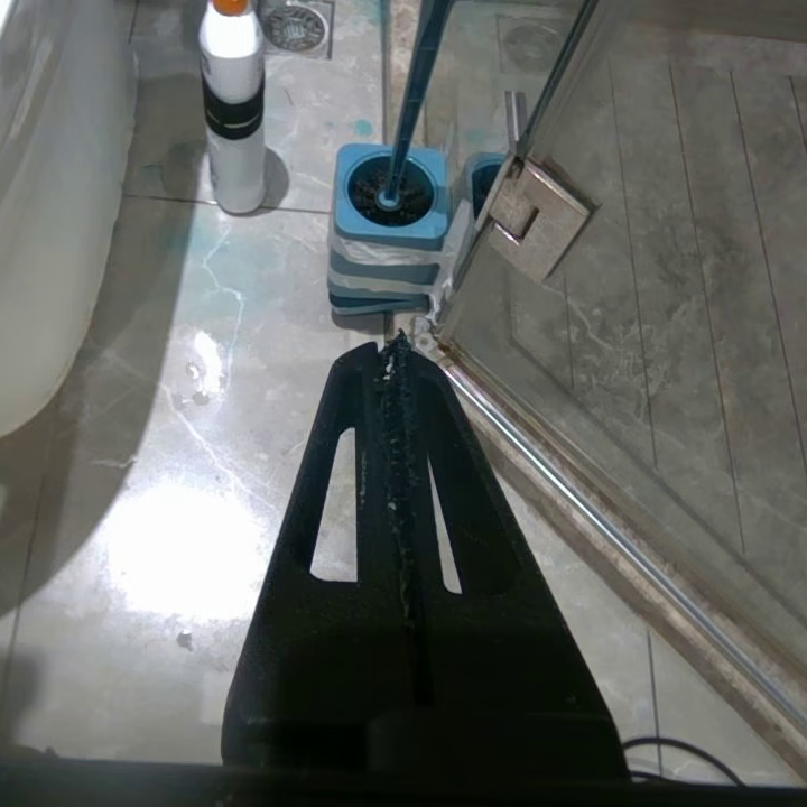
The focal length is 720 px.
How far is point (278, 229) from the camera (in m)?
0.814
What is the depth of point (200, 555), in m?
0.690
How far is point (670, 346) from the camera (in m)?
0.497
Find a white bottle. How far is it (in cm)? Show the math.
Position in the image: (233, 46)
Edge pixels: (204, 107), (262, 106)
Apparent size = √((262 - 204)² + (107 - 106)²) = 58 px
Physical size ≈ 5.4 cm
Distance from the camera = focal length · physical size / apparent size = 720 · 5.4 / 58 = 67.0 cm
